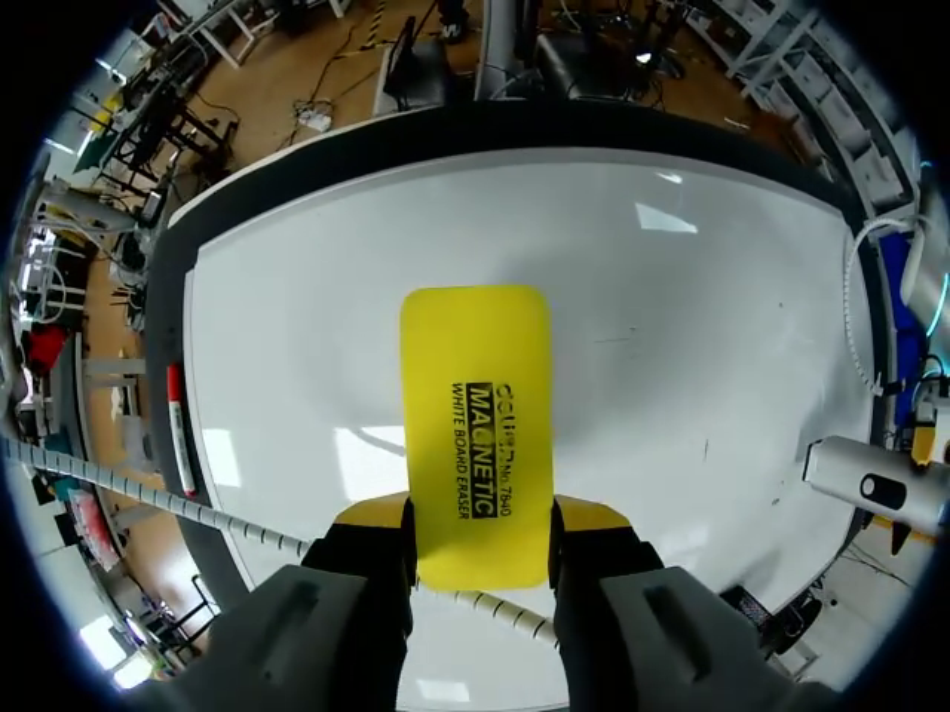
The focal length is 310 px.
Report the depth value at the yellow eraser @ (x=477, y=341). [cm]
Close to 9.2 cm.
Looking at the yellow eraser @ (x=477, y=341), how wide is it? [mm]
I'd say 43 mm.
